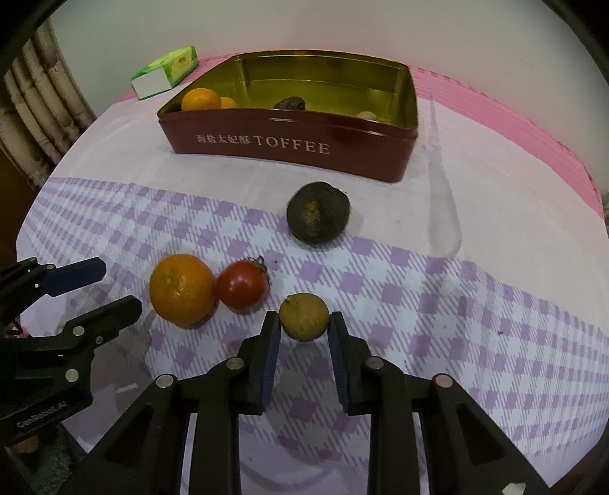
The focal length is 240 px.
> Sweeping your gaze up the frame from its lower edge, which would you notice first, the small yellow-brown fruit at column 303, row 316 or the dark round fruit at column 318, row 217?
The small yellow-brown fruit
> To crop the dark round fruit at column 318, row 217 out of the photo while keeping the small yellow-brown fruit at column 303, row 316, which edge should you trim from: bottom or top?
Top
